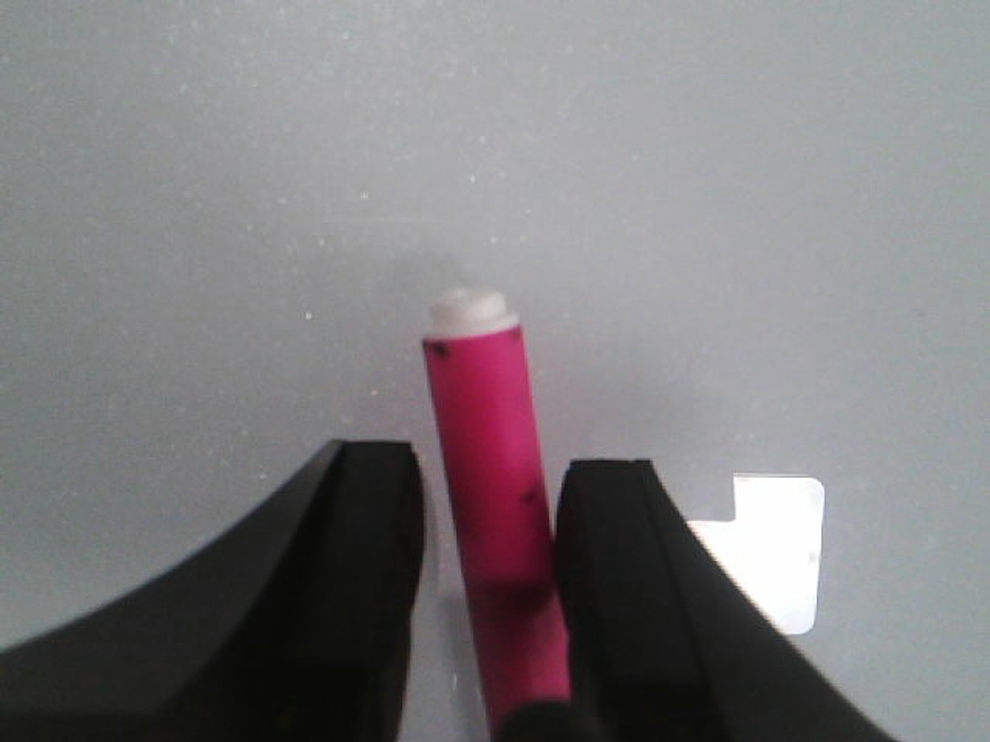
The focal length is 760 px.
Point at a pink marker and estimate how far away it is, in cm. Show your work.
Pixel: (475, 351)
Endpoints: (453, 513), (545, 499)
Span in the image = √((545 - 453)² + (513 - 499)²) = 93 px
Physical span ≈ 1.4 cm
Distance from the camera = focal length × physical span / span in the image = 760 × 1.4 / 93 = 11.4 cm
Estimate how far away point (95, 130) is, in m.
0.118
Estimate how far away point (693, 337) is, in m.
0.129
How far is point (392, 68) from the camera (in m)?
0.121
